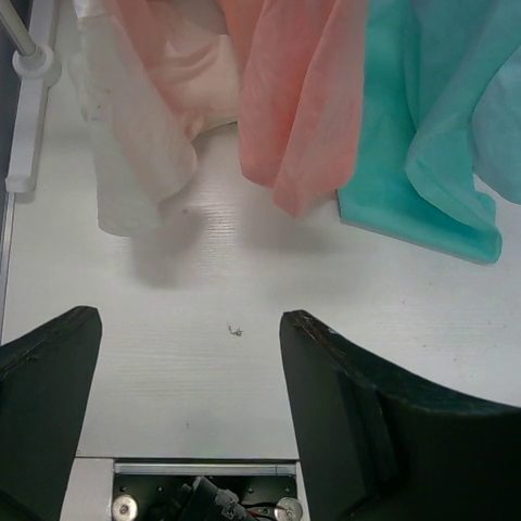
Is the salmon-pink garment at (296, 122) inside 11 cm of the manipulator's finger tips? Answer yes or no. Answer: no
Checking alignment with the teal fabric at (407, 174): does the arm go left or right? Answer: right
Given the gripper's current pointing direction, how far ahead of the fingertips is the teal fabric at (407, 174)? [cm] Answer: 28.9
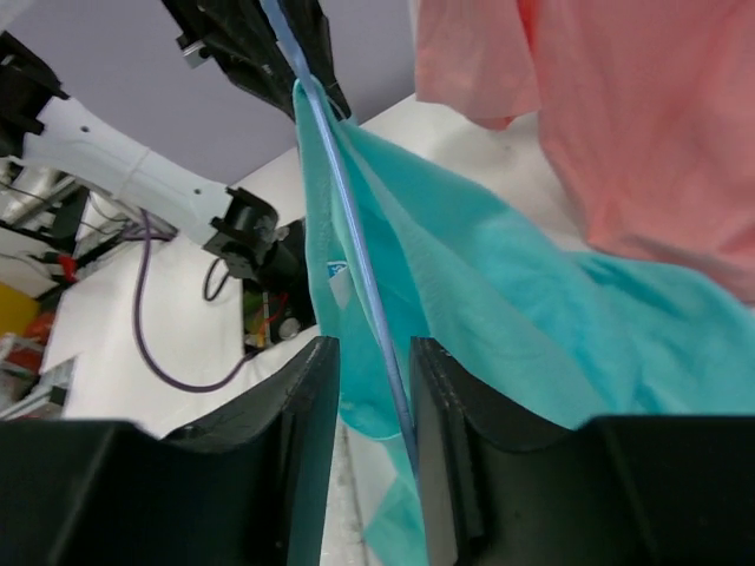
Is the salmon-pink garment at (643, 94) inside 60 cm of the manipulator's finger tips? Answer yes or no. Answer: yes
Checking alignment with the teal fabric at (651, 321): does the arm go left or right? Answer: right
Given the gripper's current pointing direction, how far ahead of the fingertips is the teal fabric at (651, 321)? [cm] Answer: 15.1
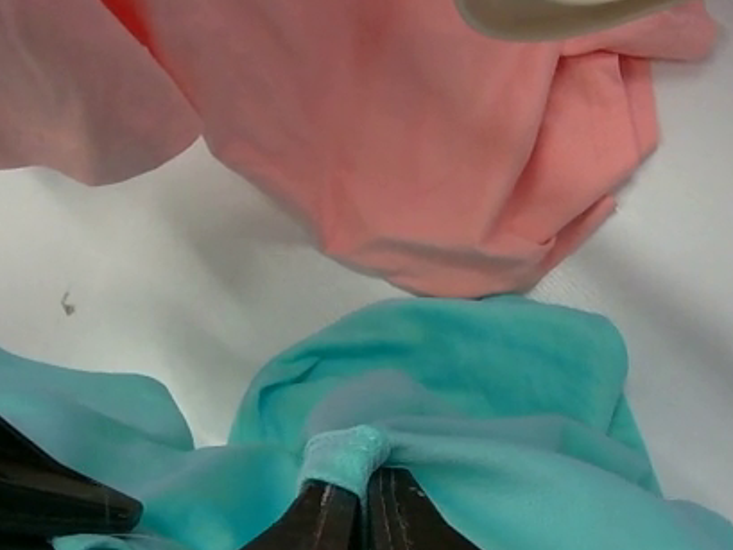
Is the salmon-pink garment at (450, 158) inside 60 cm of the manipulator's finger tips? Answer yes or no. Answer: yes
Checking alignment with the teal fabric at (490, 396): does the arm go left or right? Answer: right
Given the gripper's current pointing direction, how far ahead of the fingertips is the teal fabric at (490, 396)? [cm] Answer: 20.9
